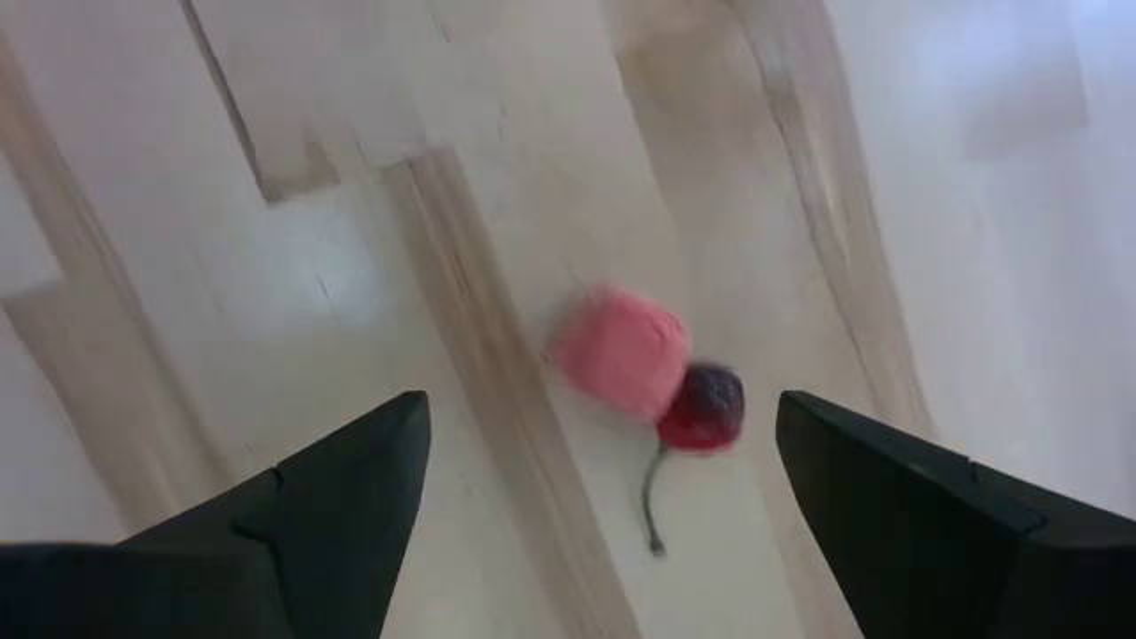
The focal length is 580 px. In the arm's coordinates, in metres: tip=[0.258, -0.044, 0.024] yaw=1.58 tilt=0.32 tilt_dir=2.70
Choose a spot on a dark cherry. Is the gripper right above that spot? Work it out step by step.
Dark cherry: pixel (705, 409)
Where the gripper would land: (604, 400)
Gap right in the image ~ 0.023 m
Gap up in the image ~ -0.002 m
Image right, in the arm's axes = (cos(yaw), sin(yaw)) = (cos(1.58), sin(1.58)) = (-0.009, 1.000)
Image up, in the arm's axes = (-sin(yaw), cos(yaw)) = (-1.000, -0.009)
Move = gap right * image right + gap up * image up = 0.023 * (-0.009, 1.000) + (-0.002) * (-1.000, -0.009) = (0.002, 0.023) m
Goal = tip + move = (0.258, -0.044) + (0.002, 0.023) = (0.260, -0.021) m
Length of the move = sqrt(0.002**2 + 0.023**2) = 0.023 m
Lined up (within 0.02 m)? 0.023 >= 0.02, so no
